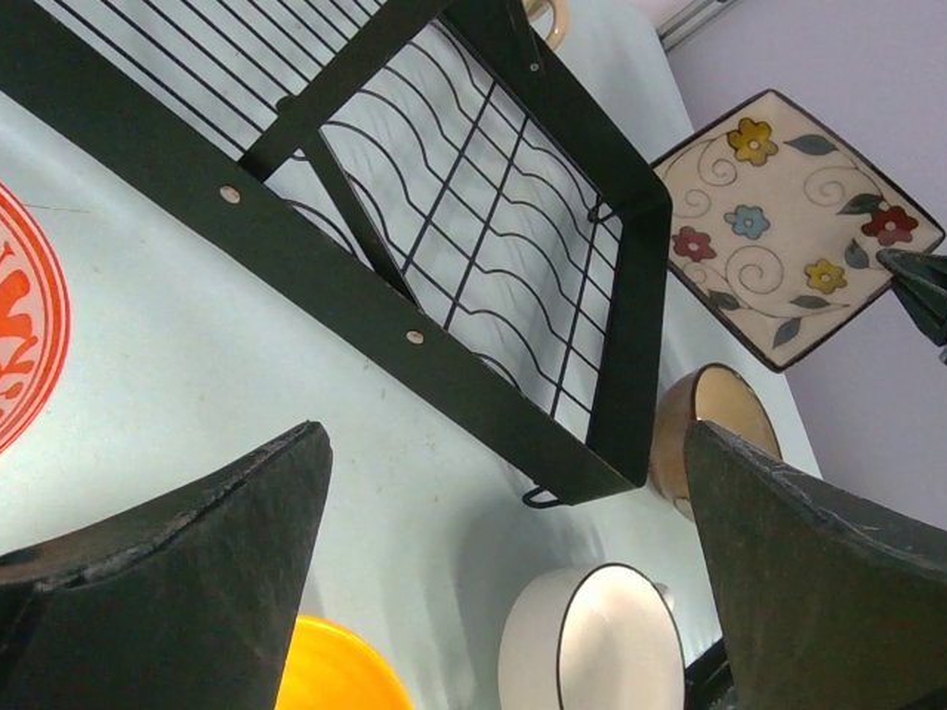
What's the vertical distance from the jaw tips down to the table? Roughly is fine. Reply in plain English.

To bring its tips level with the table, the hand must descend 17 centimetres.

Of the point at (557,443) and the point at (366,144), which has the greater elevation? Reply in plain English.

The one that's higher is the point at (557,443).

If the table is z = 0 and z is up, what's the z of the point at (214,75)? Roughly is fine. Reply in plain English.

Measured up from the table, the point at (214,75) is at 2 centimetres.

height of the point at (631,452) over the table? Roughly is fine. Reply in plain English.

The point at (631,452) is 7 centimetres above the table.

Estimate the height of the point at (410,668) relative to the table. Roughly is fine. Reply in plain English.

Relative to the table, the height of the point at (410,668) is 0 centimetres.

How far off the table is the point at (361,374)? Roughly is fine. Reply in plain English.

Relative to the table, the height of the point at (361,374) is 0 centimetres.

